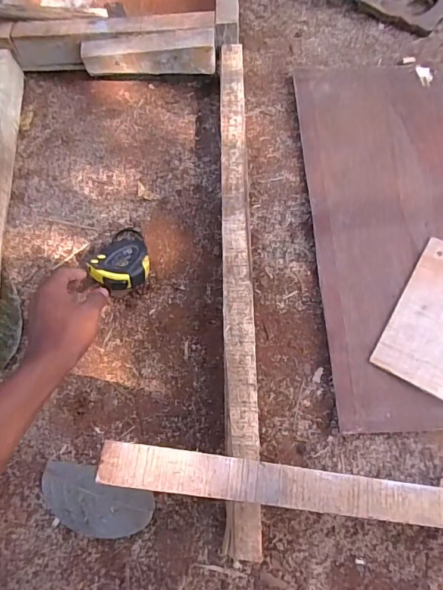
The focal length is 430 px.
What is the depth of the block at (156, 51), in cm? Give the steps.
Edge pixels: (80, 53), (215, 50)
True size ≈ 22.2 cm
Size in pixels = √((215 − 80)² + (53 − 50)²) = 135 px
Distance from the camera = focal length × true size ÷ size in pixels = 430 × 22.2 ÷ 135 = 70.7 cm
